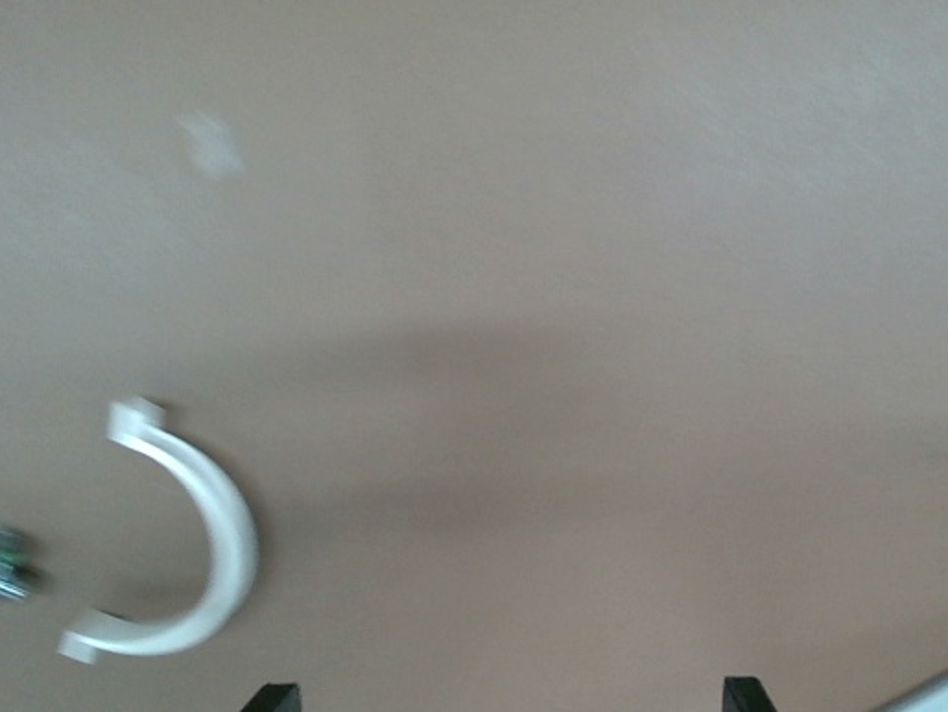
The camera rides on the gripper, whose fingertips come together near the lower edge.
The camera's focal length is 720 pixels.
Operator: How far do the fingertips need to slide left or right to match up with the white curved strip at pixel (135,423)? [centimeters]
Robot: Left 26.3 centimeters
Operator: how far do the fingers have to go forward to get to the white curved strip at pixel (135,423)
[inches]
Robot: 11.6 inches
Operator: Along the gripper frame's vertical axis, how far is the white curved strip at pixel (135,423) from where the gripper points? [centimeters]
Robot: Up 3.9 centimeters
